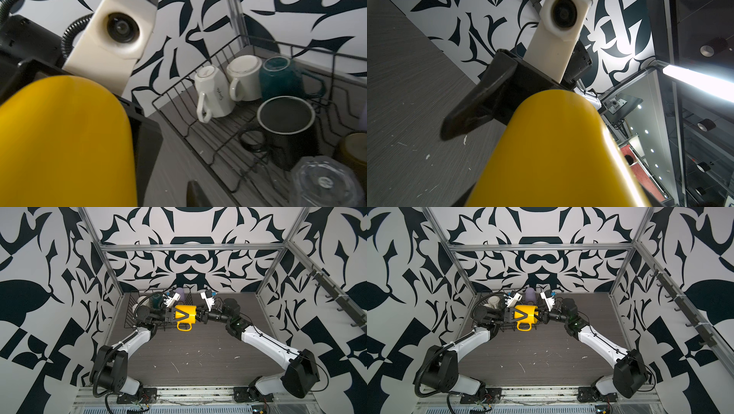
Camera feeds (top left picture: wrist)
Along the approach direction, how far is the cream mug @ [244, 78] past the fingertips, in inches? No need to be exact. approx. 14 in
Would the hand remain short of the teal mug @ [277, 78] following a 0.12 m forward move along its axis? yes
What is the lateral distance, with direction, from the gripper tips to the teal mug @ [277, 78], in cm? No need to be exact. right: 23 cm
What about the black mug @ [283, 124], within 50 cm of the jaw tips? yes
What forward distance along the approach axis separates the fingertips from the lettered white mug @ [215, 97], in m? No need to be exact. approx. 0.34 m
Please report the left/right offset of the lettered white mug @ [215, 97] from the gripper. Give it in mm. right: 136 mm
